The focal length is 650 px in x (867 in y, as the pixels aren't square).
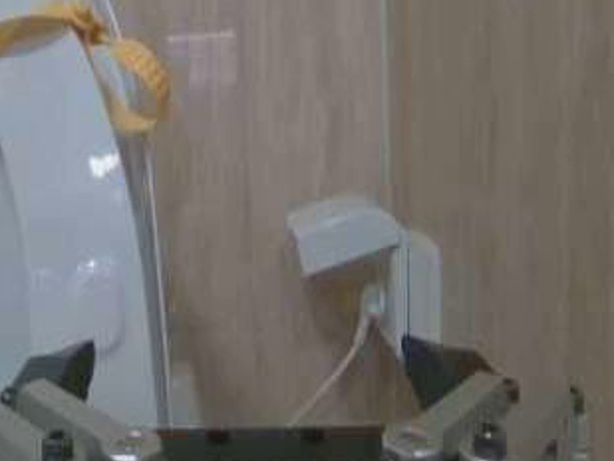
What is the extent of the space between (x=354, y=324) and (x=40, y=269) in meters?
0.467

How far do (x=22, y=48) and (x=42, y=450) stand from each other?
0.355 m

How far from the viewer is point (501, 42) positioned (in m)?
0.556

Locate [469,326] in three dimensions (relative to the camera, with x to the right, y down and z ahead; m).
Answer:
(0.155, 0.069, 0.655)

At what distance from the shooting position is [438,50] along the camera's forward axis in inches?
27.09

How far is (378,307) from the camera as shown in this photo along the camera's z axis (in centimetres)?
76.7

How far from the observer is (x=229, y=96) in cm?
77.7

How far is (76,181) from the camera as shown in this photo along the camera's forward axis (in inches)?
16.54

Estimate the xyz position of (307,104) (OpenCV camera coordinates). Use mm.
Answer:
(-3, -119, 794)

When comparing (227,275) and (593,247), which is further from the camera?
(227,275)

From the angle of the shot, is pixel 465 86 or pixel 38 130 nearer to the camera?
pixel 38 130

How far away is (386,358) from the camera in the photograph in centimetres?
79.9

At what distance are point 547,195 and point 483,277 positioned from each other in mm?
124

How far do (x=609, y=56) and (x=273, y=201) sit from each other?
17.22 inches

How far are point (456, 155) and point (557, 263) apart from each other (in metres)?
0.179

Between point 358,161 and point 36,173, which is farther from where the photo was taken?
point 358,161

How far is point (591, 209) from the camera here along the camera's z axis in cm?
45.7

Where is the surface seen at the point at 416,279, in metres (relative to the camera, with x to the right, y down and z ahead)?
(0.112, 0.037, 0.703)

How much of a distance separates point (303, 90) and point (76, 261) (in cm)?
43.4

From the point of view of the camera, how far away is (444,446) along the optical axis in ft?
0.461

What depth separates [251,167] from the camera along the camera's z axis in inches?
30.92
